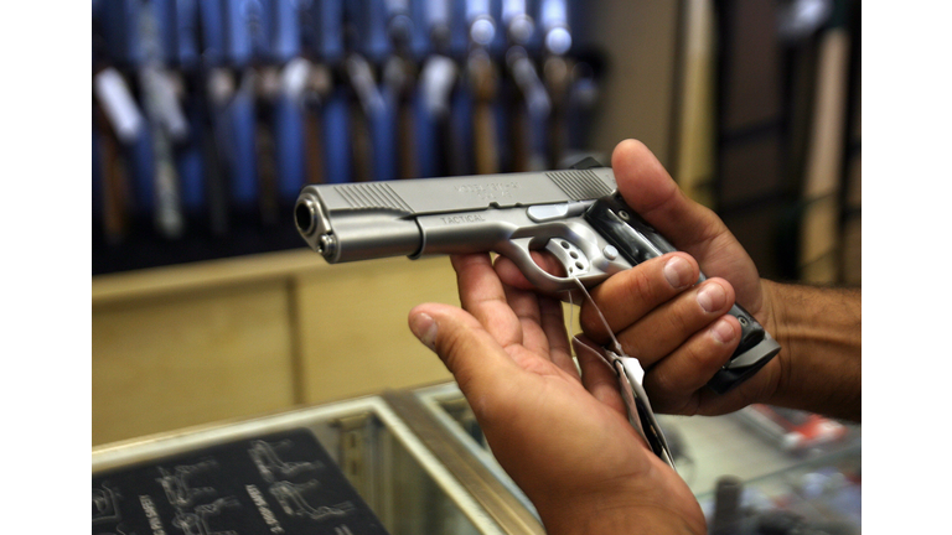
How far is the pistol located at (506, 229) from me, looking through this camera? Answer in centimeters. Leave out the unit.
39.4
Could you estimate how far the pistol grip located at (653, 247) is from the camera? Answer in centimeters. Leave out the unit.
40.5
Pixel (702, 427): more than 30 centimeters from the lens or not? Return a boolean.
true
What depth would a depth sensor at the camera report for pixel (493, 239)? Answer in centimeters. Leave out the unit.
39.3
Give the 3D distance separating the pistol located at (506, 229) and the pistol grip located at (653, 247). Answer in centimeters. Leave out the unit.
6.7
